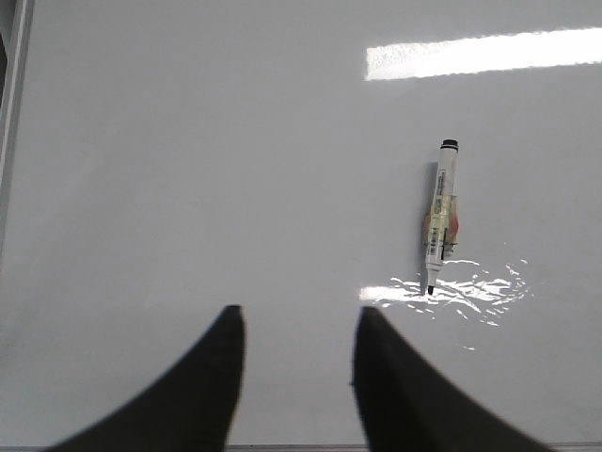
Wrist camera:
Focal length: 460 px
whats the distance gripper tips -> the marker 307 mm away.
